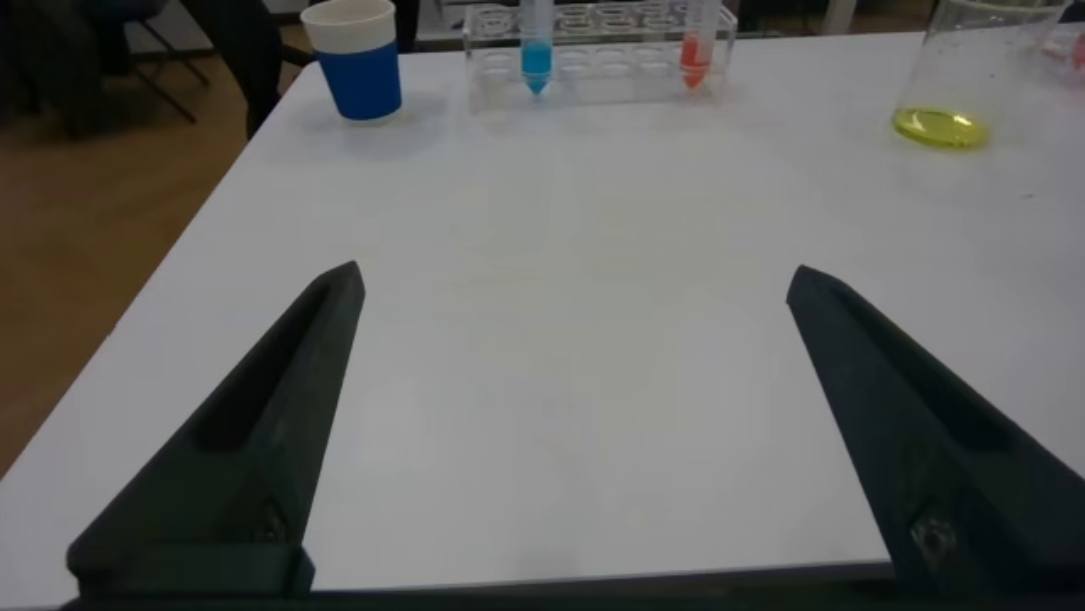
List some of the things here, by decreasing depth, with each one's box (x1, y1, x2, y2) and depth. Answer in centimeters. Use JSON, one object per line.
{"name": "black chair", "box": [180, 0, 419, 137], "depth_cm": 80.8}
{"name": "clear test tube rack", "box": [463, 0, 737, 112], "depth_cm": 56.0}
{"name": "plastic test tube", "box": [680, 0, 722, 90], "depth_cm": 50.0}
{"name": "plastic test tube", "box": [520, 0, 554, 95], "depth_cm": 49.4}
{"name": "blue and white cup", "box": [300, 0, 402, 122], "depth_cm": 44.3}
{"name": "glass beaker", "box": [892, 0, 1071, 148], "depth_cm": 39.1}

